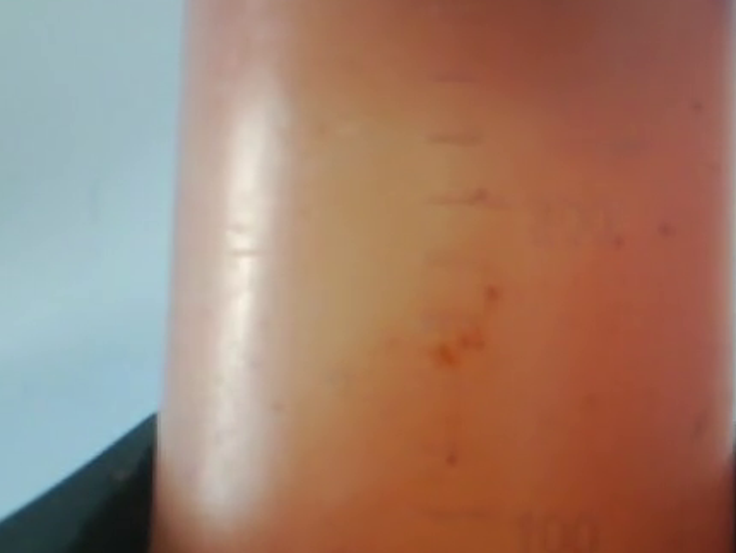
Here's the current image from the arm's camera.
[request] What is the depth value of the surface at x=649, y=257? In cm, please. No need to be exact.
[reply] 8 centimetres
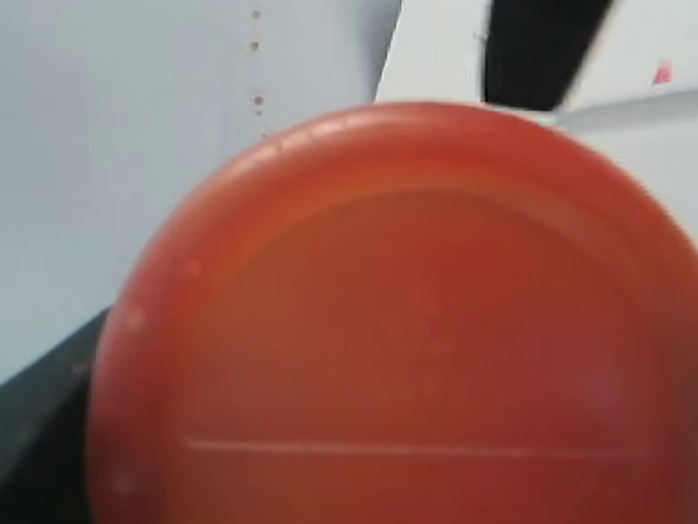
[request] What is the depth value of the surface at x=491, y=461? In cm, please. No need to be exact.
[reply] 9 centimetres
